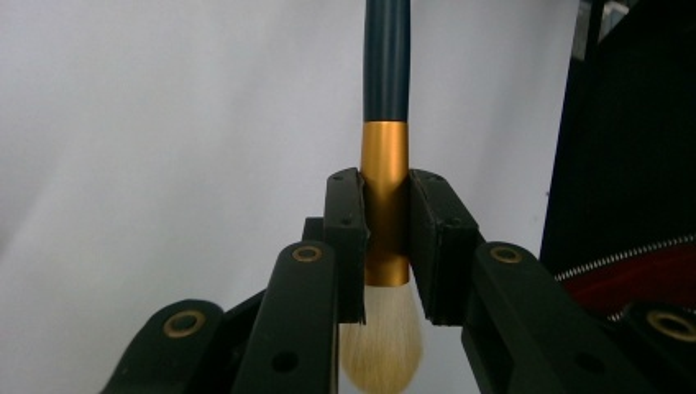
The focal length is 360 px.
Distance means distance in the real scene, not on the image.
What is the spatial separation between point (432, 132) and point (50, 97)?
0.22m

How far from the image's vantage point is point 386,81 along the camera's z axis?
82 millimetres

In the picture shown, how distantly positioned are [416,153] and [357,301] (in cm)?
16.1

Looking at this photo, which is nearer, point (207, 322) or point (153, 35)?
point (207, 322)

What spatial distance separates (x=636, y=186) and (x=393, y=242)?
0.23 metres

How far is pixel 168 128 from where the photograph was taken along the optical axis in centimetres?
19.9

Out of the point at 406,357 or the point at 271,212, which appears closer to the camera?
the point at 406,357

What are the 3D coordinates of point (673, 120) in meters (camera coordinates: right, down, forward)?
(0.214, -0.051, 0.233)

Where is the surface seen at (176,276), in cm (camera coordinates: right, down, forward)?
(-8.9, 4.1, 18.3)

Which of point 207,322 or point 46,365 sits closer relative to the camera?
point 207,322

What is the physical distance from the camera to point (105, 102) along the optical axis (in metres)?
0.20

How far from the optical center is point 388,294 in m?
0.09

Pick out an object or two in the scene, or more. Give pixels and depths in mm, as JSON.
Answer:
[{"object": "gold ferrule", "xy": [384, 201], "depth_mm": 85}, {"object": "pale bristles", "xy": [381, 345], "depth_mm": 89}]

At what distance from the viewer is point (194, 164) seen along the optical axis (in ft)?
0.65

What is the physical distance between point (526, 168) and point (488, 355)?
19.2cm

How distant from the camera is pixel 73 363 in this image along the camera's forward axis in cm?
16.7

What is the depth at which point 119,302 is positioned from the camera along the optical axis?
176 mm

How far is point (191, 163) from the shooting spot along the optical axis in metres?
0.20
